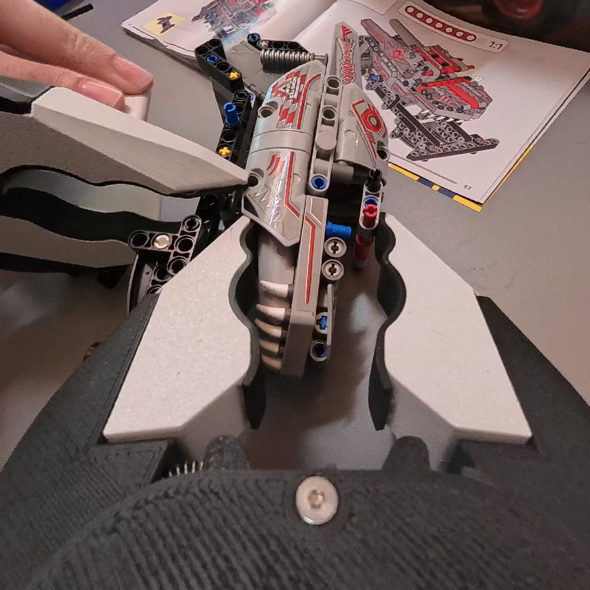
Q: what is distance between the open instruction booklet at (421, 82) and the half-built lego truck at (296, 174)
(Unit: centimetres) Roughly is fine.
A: approximately 15cm
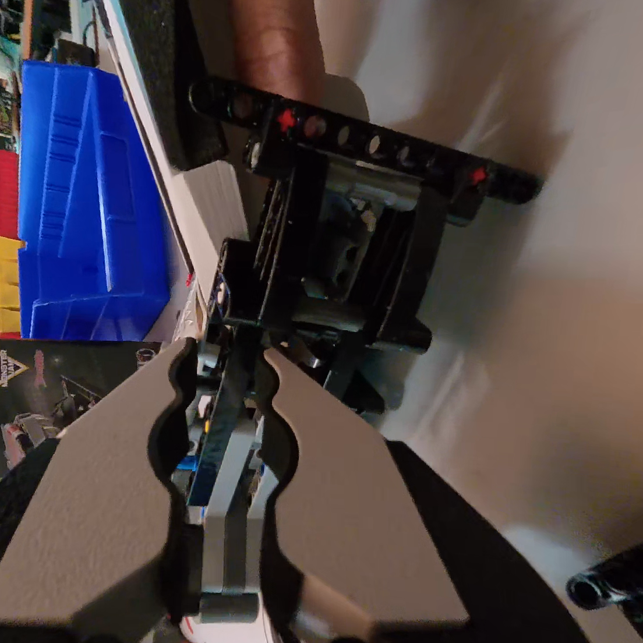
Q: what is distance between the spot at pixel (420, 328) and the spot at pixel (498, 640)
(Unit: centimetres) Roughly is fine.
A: approximately 8cm
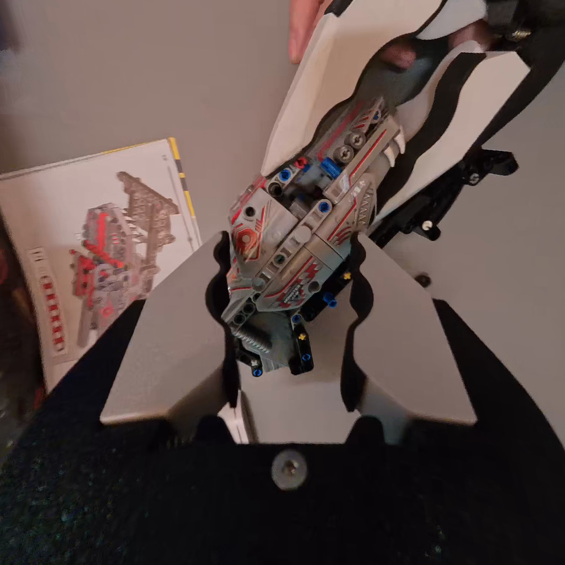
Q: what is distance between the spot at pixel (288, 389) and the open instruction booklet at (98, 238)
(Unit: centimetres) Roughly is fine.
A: approximately 18cm
